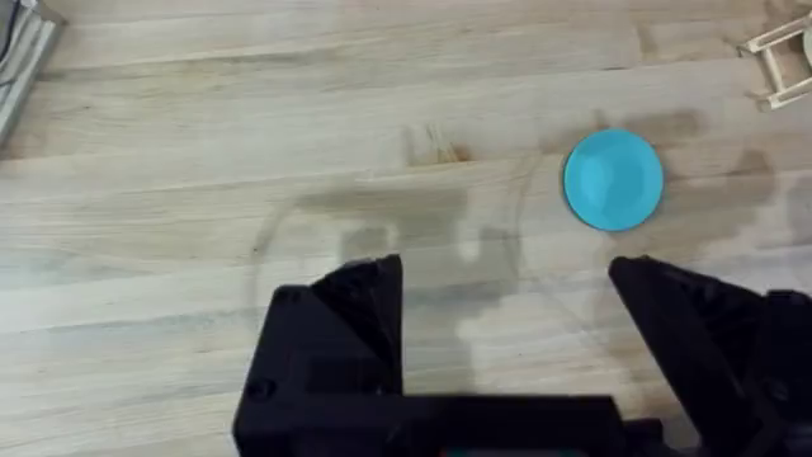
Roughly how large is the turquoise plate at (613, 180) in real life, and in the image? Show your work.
Actual span ≈ 11.7 cm
Opposite edges: (613, 128), (613, 231)
Span in the image = 231 − 128 = 103 px
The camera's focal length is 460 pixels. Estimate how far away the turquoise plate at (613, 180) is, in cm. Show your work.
Distance from the camera = focal length × actual span / span in the image = 460 × 11.7 / 103 = 52.3 cm
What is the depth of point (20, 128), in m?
0.496
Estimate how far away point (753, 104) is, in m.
0.542
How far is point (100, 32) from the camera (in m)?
0.500
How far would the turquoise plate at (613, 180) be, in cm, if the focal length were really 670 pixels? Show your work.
Distance from the camera = focal length × actual span / span in the image = 670 × 11.7 / 103 = 76.1 cm
